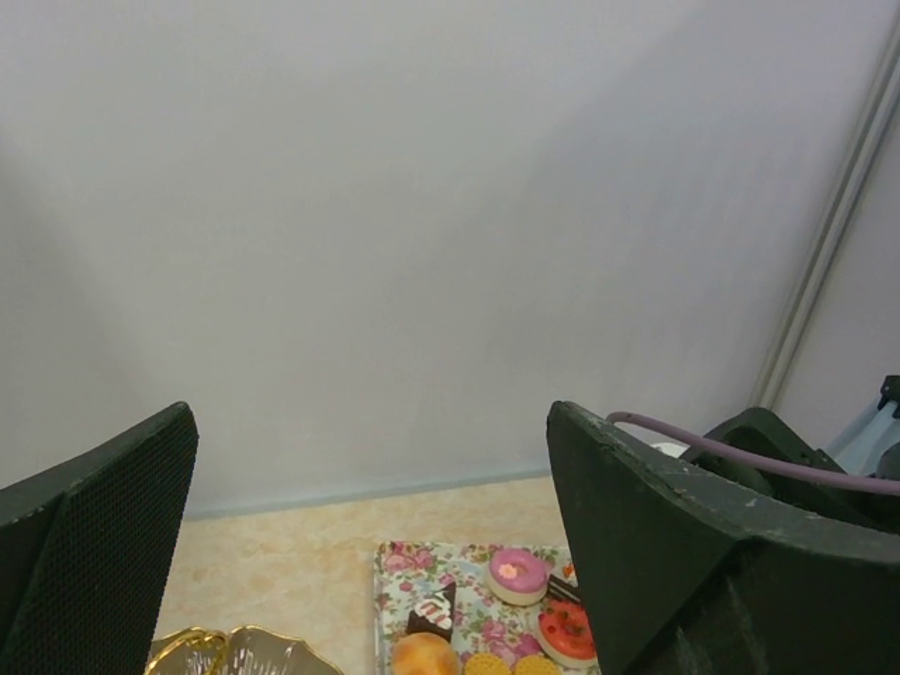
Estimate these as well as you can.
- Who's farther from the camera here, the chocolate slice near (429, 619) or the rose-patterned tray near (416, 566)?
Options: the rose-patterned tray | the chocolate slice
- the rose-patterned tray
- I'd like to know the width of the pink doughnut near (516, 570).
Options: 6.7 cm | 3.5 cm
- 6.7 cm
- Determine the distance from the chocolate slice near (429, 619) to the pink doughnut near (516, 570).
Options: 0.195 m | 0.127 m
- 0.127 m
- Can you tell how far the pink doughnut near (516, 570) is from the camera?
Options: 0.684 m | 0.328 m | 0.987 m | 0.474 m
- 0.684 m
